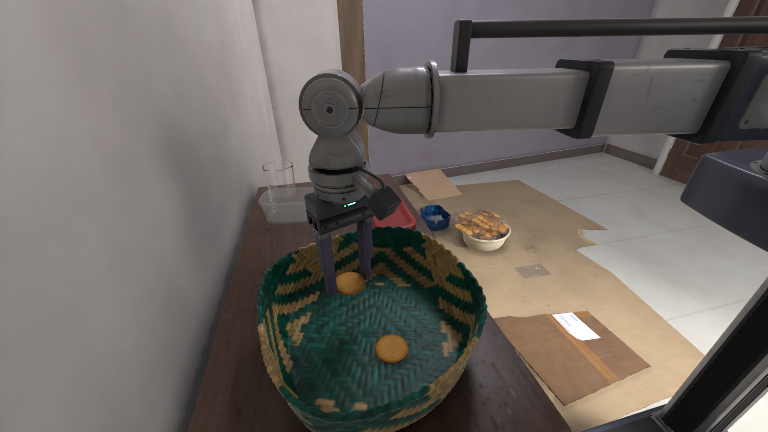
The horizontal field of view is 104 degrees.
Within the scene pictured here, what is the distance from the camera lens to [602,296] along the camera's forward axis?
62.74 inches

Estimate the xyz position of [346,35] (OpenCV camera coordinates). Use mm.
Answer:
(-200, -963, 1616)

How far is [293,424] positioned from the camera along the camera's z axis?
0.346m

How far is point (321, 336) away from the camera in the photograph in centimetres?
44.6

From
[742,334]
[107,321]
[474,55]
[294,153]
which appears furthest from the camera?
[474,55]

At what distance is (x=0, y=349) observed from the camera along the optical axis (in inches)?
6.92

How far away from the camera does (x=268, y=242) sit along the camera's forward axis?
2.186ft

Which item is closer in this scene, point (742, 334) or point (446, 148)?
point (742, 334)

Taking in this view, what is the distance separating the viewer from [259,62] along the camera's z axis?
4.663 feet

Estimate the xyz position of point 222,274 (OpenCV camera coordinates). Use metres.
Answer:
(-0.297, 0.108, 0.556)

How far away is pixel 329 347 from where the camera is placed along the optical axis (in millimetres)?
429

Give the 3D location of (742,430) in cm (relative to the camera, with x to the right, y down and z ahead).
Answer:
(123.6, 73.9, 104.4)

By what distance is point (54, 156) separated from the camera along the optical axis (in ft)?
0.754

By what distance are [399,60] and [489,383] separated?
8.029ft

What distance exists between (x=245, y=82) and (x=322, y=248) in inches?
35.29

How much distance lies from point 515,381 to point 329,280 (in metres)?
0.271

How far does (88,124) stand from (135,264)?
13.7cm

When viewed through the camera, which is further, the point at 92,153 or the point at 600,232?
the point at 600,232

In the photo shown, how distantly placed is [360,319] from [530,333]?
121.7cm

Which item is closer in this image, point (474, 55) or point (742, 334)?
point (742, 334)

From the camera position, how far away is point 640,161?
10.667 feet

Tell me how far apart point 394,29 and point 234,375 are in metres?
2.466

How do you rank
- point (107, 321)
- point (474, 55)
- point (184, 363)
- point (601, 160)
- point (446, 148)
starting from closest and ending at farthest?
point (107, 321), point (184, 363), point (474, 55), point (446, 148), point (601, 160)
